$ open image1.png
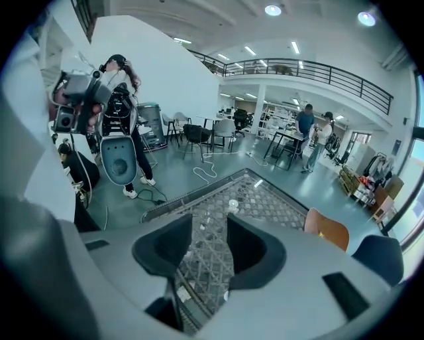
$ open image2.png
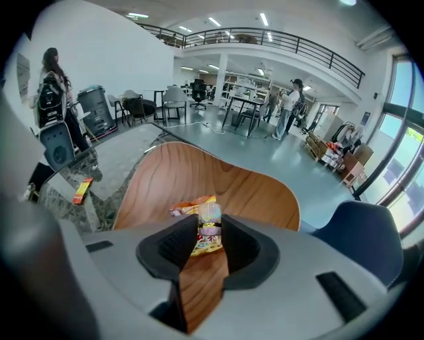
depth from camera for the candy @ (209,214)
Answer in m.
0.11
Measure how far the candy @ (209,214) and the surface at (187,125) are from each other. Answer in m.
2.32
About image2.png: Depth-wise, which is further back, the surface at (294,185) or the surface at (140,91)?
surface at (140,91)
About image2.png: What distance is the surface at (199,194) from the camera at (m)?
0.18
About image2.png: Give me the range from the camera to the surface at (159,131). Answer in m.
0.38
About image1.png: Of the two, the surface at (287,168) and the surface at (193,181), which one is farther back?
surface at (287,168)
